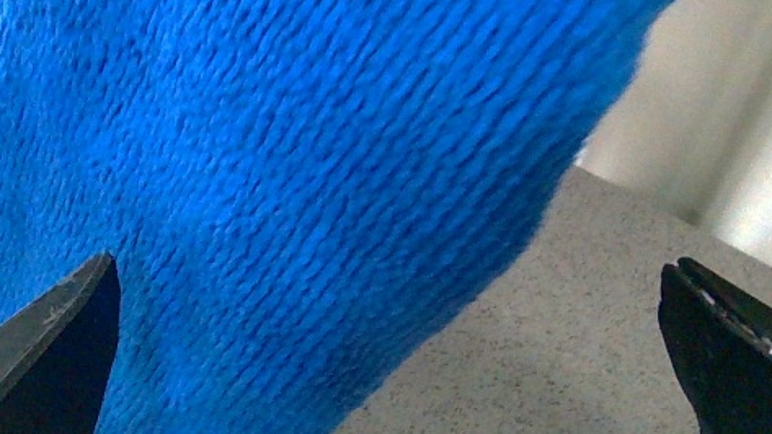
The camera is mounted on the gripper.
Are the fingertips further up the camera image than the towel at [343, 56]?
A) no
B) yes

A) no

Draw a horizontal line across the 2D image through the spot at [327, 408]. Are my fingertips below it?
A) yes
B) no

B) no

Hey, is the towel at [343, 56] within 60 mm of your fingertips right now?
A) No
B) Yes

B) Yes

